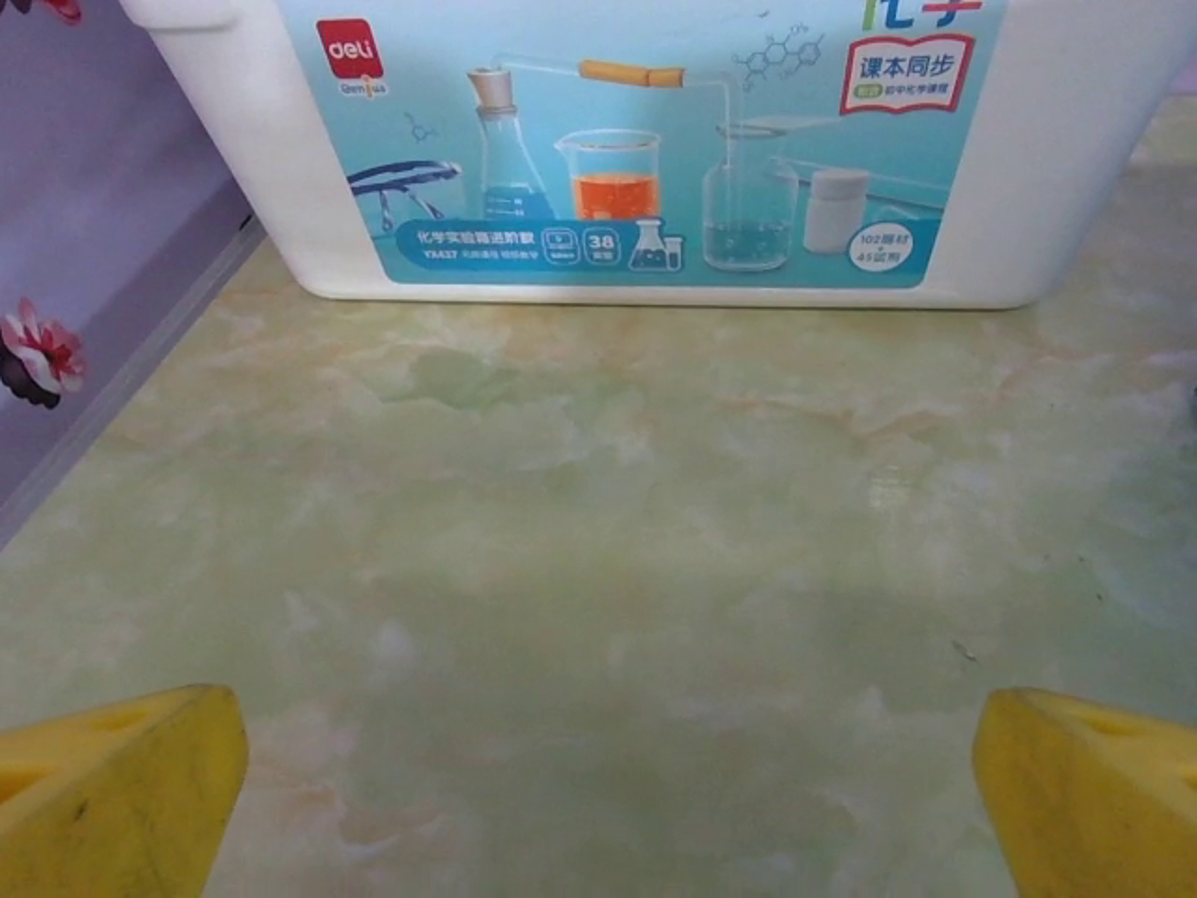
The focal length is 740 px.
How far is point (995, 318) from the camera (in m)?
0.245
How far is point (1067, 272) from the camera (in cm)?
25.8
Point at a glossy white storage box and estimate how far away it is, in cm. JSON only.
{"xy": [655, 150], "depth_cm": 21.0}
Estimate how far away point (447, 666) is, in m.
0.180
